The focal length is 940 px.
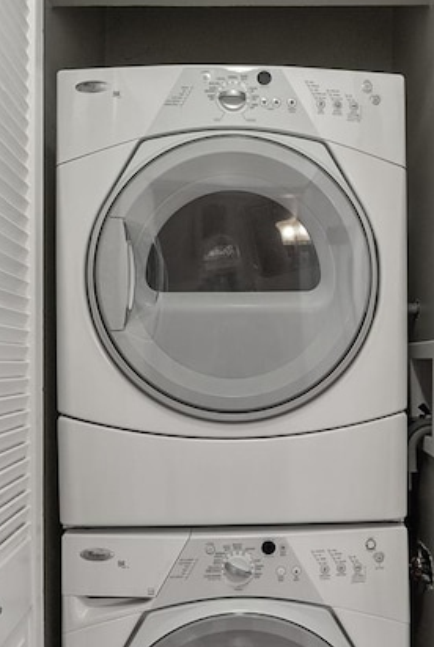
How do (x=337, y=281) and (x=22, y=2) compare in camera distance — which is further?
(x=337, y=281)

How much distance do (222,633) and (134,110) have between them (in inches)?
39.4

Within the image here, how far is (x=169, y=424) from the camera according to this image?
177cm

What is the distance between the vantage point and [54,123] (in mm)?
2165

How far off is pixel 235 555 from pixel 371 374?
17.0 inches

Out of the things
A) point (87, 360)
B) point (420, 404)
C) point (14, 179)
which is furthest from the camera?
point (420, 404)

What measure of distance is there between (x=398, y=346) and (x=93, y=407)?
594 mm

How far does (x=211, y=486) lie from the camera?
70.1 inches

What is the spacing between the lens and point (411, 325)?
7.47 feet

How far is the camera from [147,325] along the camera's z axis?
5.83 ft

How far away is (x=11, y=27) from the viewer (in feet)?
4.52

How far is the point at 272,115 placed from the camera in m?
1.80

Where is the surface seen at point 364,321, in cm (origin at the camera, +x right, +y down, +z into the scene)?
(28, 0, 180)

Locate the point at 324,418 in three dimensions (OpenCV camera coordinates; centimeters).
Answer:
(20, 18, 178)

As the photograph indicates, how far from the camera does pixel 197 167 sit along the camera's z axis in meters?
1.79

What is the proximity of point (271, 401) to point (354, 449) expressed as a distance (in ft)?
0.61

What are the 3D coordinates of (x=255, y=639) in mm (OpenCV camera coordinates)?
(73, 602, 1764)

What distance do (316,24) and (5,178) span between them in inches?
57.4

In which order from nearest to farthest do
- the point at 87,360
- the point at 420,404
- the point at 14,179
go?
the point at 14,179, the point at 87,360, the point at 420,404

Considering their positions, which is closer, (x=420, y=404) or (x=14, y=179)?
(x=14, y=179)

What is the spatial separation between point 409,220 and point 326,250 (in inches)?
25.3

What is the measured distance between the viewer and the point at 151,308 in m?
1.78

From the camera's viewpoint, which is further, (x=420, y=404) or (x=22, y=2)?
(x=420, y=404)
